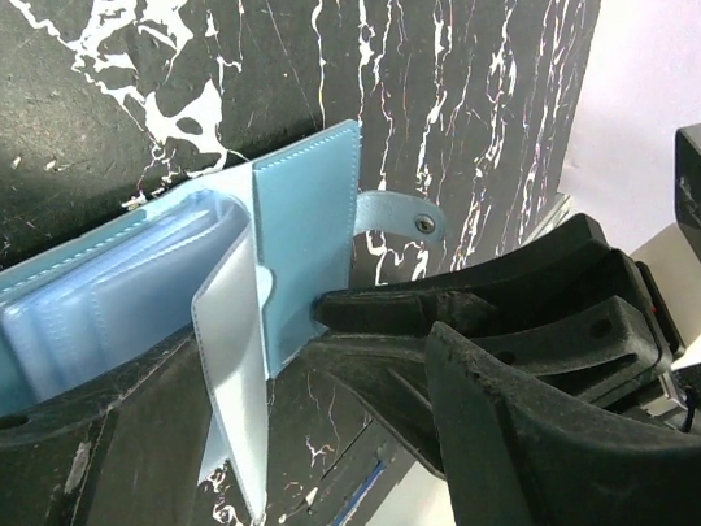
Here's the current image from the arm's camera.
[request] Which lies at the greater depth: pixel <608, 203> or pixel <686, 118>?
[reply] pixel <608, 203>
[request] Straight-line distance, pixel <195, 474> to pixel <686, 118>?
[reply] 60.2cm
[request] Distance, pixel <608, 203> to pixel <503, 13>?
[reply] 39.0cm
